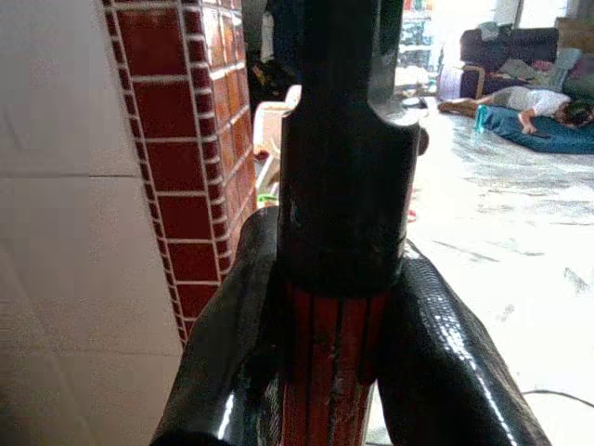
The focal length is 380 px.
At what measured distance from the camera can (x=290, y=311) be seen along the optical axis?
6.7 centimetres

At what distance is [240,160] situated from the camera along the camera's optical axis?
1.372 ft

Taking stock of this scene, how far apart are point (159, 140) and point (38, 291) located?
0.250 m

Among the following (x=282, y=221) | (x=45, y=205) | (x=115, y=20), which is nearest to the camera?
(x=282, y=221)

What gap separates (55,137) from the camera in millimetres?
319

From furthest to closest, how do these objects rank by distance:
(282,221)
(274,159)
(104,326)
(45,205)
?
(274,159), (104,326), (45,205), (282,221)

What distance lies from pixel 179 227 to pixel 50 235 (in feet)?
0.458

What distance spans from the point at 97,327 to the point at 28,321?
87 mm

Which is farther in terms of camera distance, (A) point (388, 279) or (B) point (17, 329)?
(B) point (17, 329)

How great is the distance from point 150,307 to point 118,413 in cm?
22.1

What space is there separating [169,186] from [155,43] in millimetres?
115

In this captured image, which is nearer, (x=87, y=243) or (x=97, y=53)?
(x=97, y=53)

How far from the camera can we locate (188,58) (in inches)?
11.30

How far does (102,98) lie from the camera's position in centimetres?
29.7

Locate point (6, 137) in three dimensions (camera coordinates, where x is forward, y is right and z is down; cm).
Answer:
(32.4, -25.3, -7.3)

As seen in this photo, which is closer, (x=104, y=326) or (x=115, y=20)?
(x=115, y=20)

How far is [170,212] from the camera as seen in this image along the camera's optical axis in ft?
1.130

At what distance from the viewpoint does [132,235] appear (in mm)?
364

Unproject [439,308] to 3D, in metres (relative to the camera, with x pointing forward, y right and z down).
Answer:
(0.061, 0.022, 0.014)

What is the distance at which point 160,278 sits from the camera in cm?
38.8

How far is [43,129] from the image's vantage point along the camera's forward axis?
0.317 metres

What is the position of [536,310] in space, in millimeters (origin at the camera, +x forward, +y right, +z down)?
(1201, 757, 283)

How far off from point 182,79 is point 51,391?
0.474m
